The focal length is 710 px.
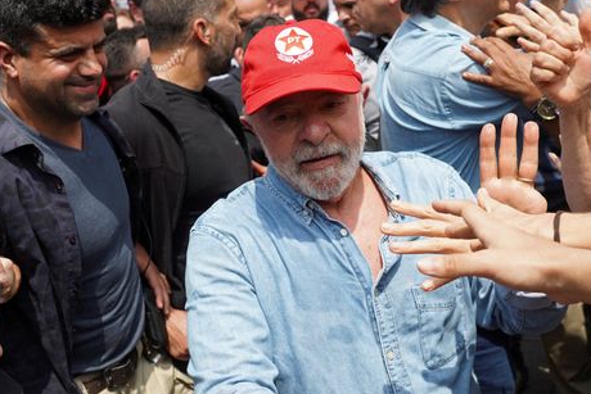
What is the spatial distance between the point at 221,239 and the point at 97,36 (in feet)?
3.97

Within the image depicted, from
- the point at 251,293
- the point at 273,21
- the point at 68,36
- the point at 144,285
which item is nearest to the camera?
the point at 251,293

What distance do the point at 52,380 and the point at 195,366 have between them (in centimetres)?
95

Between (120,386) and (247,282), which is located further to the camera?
(120,386)

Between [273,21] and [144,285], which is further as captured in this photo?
[273,21]

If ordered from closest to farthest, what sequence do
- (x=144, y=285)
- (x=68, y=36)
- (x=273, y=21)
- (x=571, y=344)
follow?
(x=68, y=36)
(x=144, y=285)
(x=571, y=344)
(x=273, y=21)

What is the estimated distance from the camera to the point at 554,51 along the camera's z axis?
2.12m

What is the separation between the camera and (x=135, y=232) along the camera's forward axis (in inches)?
117

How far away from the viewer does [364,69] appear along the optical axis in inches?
177

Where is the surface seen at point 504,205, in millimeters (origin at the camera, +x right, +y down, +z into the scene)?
(496, 21, 1668)

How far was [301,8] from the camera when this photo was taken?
7144 millimetres

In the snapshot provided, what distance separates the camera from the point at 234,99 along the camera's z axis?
4.01 metres

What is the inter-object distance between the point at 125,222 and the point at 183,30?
3.73ft

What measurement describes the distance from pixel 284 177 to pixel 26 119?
114 centimetres

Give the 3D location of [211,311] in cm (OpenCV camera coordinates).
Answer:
(-19, 26, 166)

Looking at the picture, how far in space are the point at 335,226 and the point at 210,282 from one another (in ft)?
1.14

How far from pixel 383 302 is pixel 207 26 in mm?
2076

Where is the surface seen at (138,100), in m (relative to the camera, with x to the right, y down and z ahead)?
(-0.67, -0.41, 3.14)

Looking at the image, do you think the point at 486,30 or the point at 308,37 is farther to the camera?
the point at 486,30

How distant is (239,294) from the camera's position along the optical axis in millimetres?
1693

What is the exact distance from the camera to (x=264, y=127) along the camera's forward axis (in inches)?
76.7

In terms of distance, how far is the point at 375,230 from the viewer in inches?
74.9

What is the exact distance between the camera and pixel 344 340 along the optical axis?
173 cm
